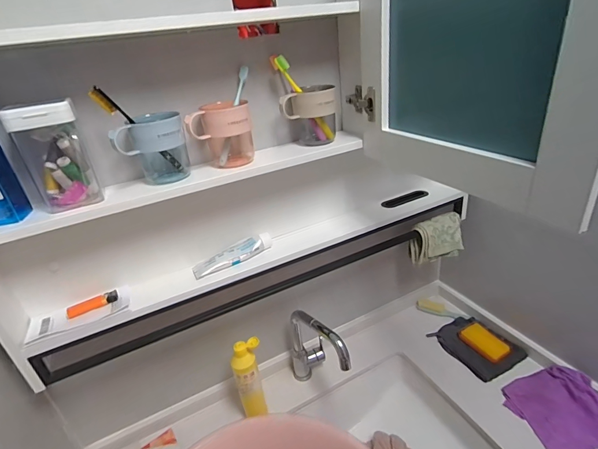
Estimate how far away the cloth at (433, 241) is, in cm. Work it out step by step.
Edges: (408, 246), (461, 234)
Real span across the view ≈ 14.1 cm
Apparent span = √((461 − 408)² + (246 − 234)²) = 54 px
Focal length ≈ 350 px
Depth = focal length × real span / apparent span = 350 × 14.1 / 54 = 91.4 cm
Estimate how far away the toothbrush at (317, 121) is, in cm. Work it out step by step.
Edges: (274, 56), (330, 141)
Real span across the view ≈ 19.2 cm
Apparent span = √((330 − 274)² + (141 − 56)²) = 102 px
Depth = focal length × real span / apparent span = 350 × 19.2 / 102 = 65.9 cm
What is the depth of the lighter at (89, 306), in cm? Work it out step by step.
Edges: (66, 314), (118, 293)
Real span across the view ≈ 10.0 cm
Apparent span = √((118 − 66)² + (314 − 293)²) = 56 px
Depth = focal length × real span / apparent span = 350 × 10.0 / 56 = 62.5 cm
